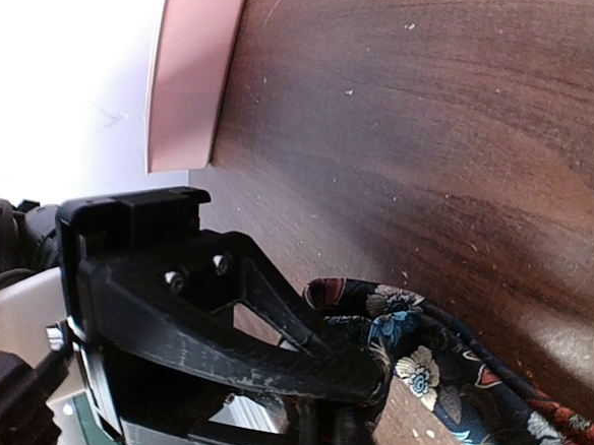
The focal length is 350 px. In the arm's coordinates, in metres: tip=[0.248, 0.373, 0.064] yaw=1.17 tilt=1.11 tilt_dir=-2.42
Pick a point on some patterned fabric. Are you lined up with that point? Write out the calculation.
Patterned fabric: pixel (513, 428)
Going straight down, the gripper lands at: (415, 383)
Offset right in the picture ≈ 0.041 m
Offset up in the picture ≈ -0.001 m
Picture right, in the arm's axes = (cos(yaw), sin(yaw)) = (cos(1.17), sin(1.17)) = (0.390, 0.921)
Picture up, in the arm's axes = (-sin(yaw), cos(yaw)) = (-0.921, 0.390)
Move = offset right · picture right + offset up · picture up = 0.041 · (0.390, 0.921) + (-0.001) · (-0.921, 0.390) = (0.017, 0.037) m
Target = tip + move = (0.248, 0.373) + (0.017, 0.037) = (0.265, 0.410) m
Length of the move = √(0.017² + 0.037²) = 0.041 m
Lined up (within 0.02 m)? 0.041 ≥ 0.02, so no
